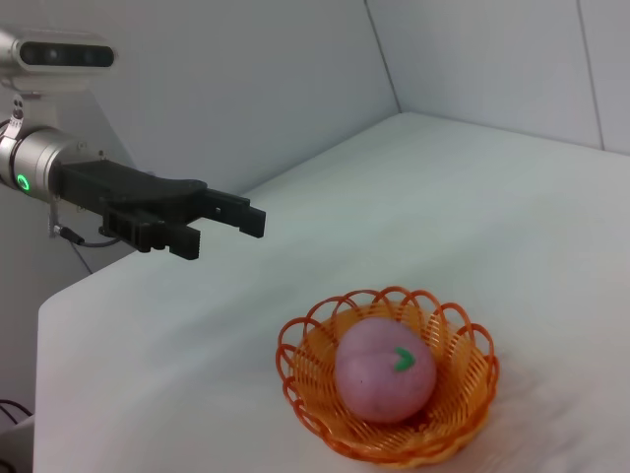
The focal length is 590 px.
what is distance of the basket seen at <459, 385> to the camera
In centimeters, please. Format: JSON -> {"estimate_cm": 38.6}
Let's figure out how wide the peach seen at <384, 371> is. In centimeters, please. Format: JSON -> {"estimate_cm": 6.6}
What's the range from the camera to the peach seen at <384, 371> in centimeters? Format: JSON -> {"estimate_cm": 37.4}
